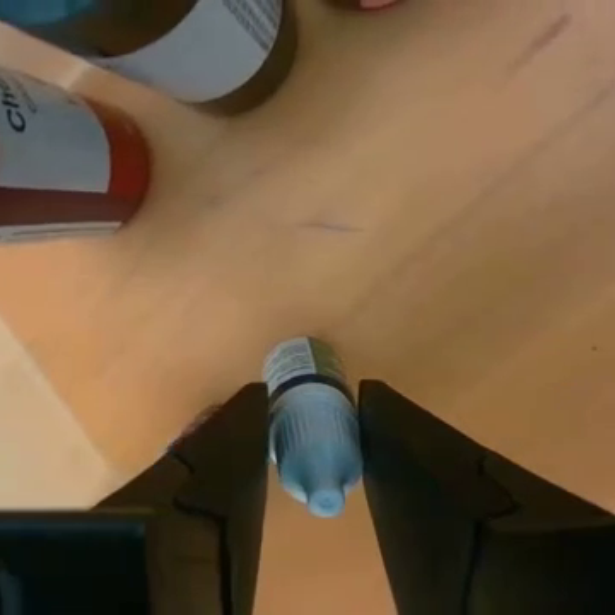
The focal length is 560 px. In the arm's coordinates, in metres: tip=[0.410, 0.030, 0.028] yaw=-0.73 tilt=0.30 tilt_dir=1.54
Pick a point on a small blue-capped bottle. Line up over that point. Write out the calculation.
Small blue-capped bottle: pixel (308, 445)
Spot straight below the gripper: (317, 409)
Offset right in the picture: about 0.000 m
Offset up in the picture: about -0.003 m
Picture right, in the arm's axes = (cos(yaw), sin(yaw)) = (cos(-0.73), sin(-0.73)) = (0.745, -0.667)
Picture up, in the arm's axes = (-sin(yaw), cos(yaw)) = (0.667, 0.745)
Move = offset right * picture right + offset up * picture up = 0.000 * (0.745, -0.667) + (-0.003) * (0.667, 0.745) = (-0.002, -0.002) m
Goal = tip + move = (0.410, 0.030) + (-0.002, -0.002) = (0.408, 0.028) m
Length of the move = sqrt((-0.002)^2 + (-0.002)^2) = 0.003 m
Lined up to begin with (within 0.02 m)? 0.003 < 0.02, so yes
